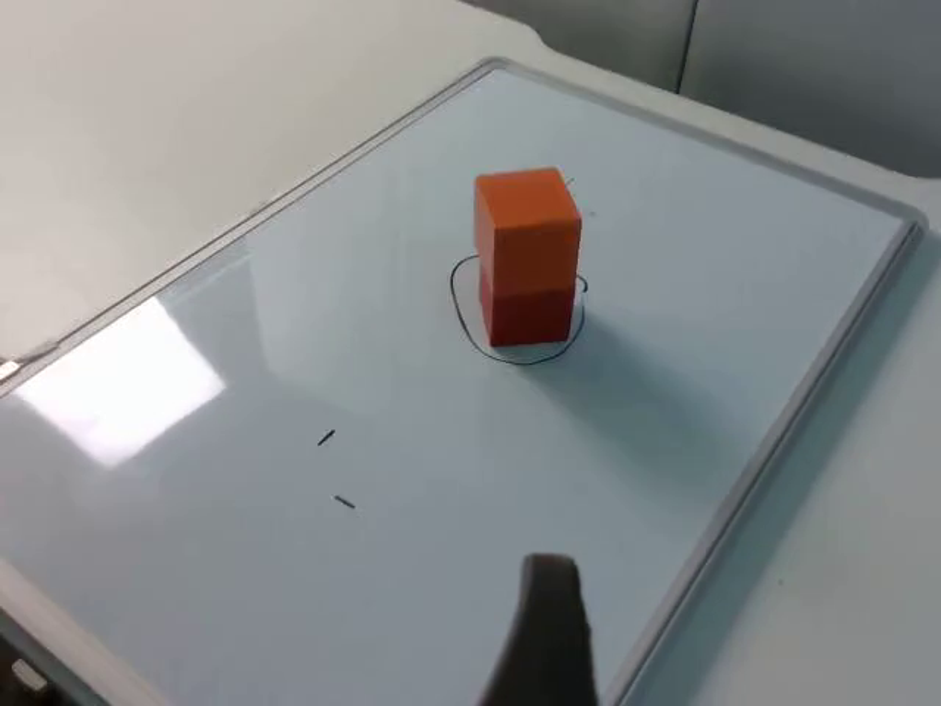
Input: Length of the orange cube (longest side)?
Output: ~4.1 inches
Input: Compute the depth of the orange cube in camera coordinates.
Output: ~18.9 inches
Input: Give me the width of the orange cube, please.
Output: ~2.2 inches
